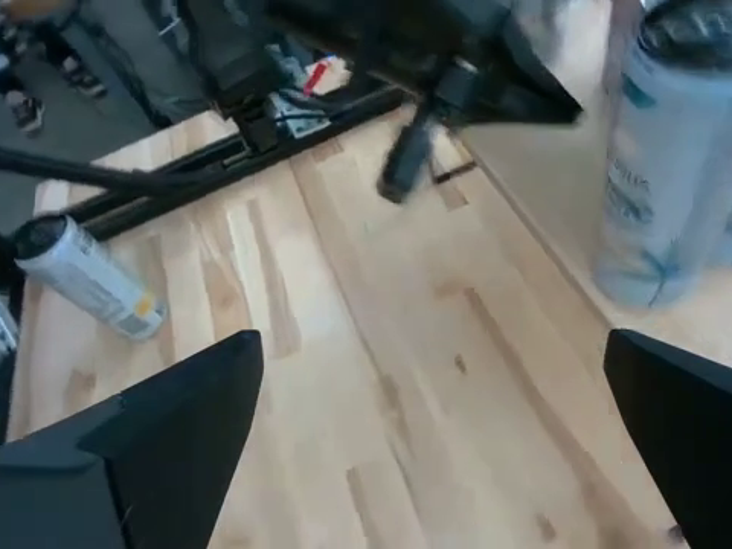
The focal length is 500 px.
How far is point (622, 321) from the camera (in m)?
0.281
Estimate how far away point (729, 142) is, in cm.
17.7
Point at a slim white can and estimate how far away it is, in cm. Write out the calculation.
Pixel: (60, 253)
Opposite edges: (23, 226), (157, 327)
Size in pixels = sqrt((157 - 23)^2 + (327 - 226)^2) = 168 px
True size: about 15.5 cm
Depth = focal length * true size / size in pixels = 500 * 15.5 / 168 = 46.1 cm
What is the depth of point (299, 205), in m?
0.604
